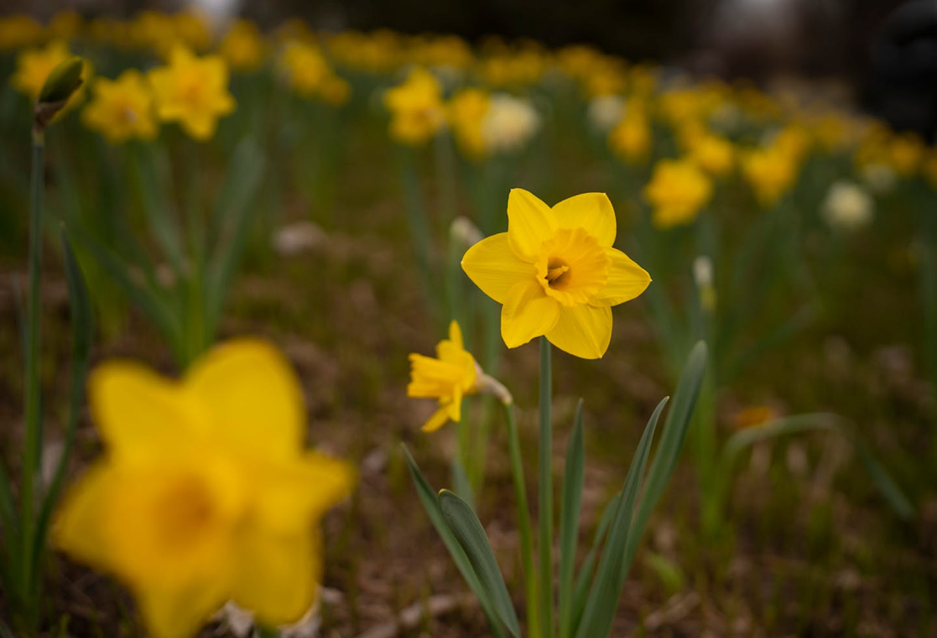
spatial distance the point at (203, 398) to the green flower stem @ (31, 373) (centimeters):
20
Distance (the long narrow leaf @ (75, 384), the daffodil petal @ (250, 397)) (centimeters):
22
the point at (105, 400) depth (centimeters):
22
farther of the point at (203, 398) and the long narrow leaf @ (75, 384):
long narrow leaf @ (75, 384)
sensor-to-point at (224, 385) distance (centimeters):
22
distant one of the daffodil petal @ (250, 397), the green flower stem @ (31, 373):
green flower stem
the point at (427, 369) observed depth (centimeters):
33
